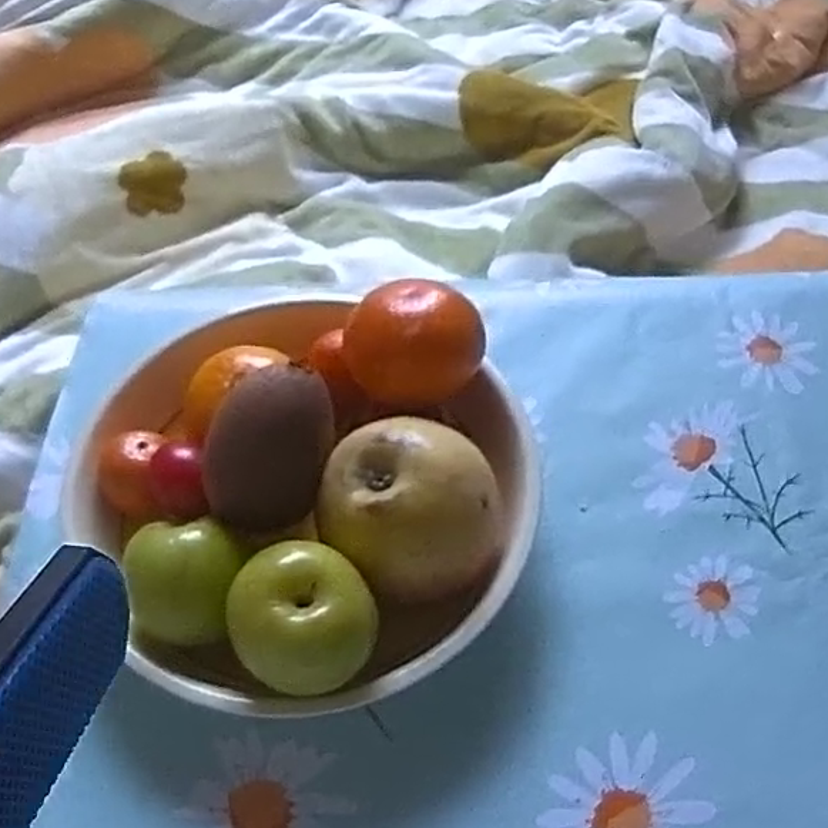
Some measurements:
[request] right or left: where does the big yellowish pear-looking fruit @ <408, 508> have to go to get to the kiwi?
[reply] left
[request] Is the big yellowish pear-looking fruit @ <408, 508> narrow enough for a parallel gripper with a 15 cm stroke?
[reply] yes
[request] If someone slid the orange @ <415, 341> over to the big yellowish pear-looking fruit @ <408, 508>, would it travel up or down in the frame?
[reply] down
[request] Which horizontal direction does the orange @ <415, 341> take toward the kiwi in this image, right or left?
[reply] left
